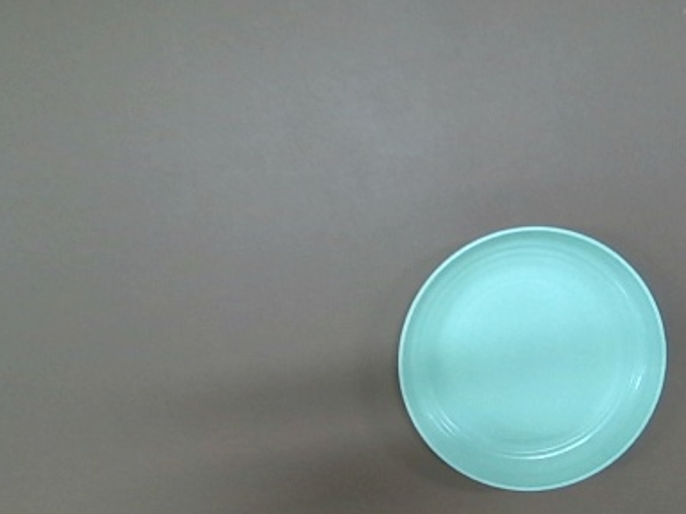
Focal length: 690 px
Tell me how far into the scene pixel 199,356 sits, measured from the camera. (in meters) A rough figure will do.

Maybe 0.53 m.

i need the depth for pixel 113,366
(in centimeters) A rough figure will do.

Approximately 54 cm.

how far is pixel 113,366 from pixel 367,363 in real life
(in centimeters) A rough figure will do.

It comes to 19 cm.

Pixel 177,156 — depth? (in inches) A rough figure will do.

21 in.

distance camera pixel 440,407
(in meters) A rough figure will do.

Close to 0.51 m.

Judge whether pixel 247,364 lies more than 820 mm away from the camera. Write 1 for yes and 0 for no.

0

